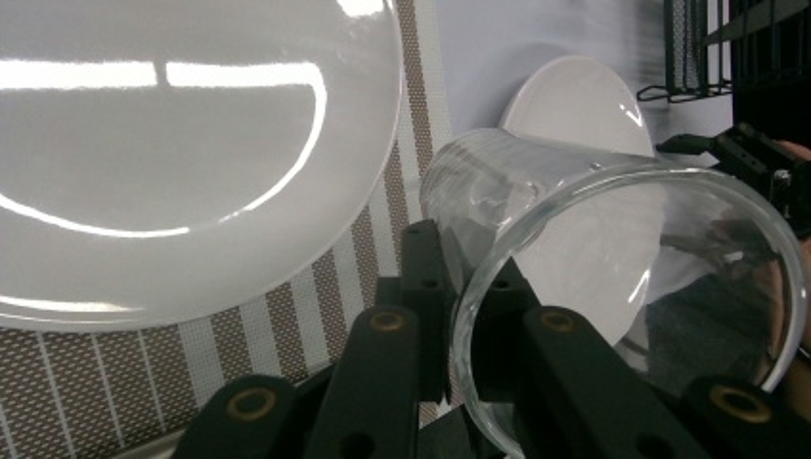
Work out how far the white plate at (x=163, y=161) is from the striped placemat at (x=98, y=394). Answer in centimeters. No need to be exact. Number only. 8
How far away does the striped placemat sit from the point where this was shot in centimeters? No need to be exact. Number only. 14
